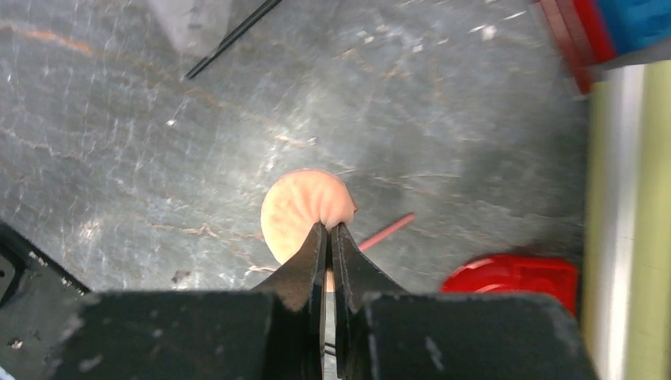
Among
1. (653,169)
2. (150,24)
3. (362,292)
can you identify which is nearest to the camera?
(362,292)

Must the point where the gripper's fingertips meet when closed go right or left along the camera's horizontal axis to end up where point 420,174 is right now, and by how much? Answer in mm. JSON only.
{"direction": "right", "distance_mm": 59}

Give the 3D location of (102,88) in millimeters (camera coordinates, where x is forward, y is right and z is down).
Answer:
(253, -173, -77)

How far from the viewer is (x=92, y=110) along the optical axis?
25.8cm

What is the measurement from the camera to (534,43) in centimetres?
20.4

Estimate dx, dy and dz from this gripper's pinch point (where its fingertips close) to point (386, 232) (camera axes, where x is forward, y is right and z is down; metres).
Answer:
(0.086, 0.038, 0.012)

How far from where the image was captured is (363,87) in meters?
0.22

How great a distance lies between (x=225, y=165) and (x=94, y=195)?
0.380ft

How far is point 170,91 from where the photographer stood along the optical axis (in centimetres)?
24.5

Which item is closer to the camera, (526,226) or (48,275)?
(526,226)

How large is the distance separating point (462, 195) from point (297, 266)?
0.16 meters

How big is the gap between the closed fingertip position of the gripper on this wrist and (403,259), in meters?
0.10

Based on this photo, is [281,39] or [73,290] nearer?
[281,39]

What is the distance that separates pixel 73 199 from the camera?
0.27 m

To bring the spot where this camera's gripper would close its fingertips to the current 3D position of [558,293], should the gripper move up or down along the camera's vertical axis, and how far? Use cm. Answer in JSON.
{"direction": "down", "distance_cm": 4.5}

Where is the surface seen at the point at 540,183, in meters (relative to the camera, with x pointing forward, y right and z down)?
(0.215, 0.131, -0.005)

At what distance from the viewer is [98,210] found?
0.27 metres

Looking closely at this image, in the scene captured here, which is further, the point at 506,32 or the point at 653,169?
the point at 506,32

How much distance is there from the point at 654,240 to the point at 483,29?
0.14 m

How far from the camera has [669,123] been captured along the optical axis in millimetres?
130

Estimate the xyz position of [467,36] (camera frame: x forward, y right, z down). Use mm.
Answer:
(209, 82, -95)

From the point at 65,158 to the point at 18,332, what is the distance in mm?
164

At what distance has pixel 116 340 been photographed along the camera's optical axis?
31 mm

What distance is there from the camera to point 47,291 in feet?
0.95

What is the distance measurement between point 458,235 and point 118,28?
28.1 centimetres

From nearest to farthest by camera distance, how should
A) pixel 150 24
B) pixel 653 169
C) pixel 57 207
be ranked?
pixel 653 169 < pixel 150 24 < pixel 57 207

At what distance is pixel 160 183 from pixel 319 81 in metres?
0.14
